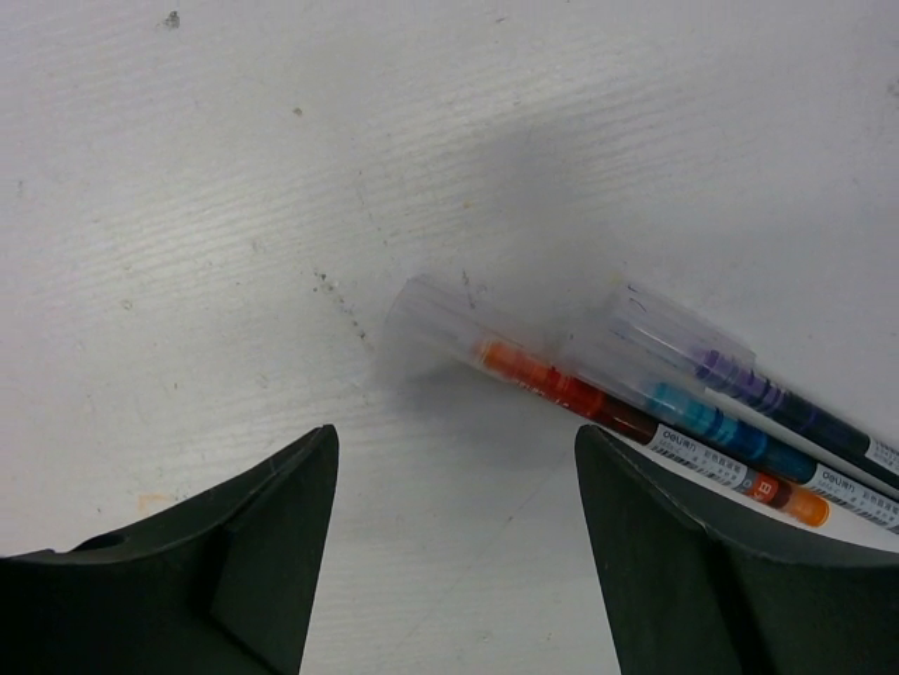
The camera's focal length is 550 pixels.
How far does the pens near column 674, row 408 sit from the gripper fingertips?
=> 2.6 in.
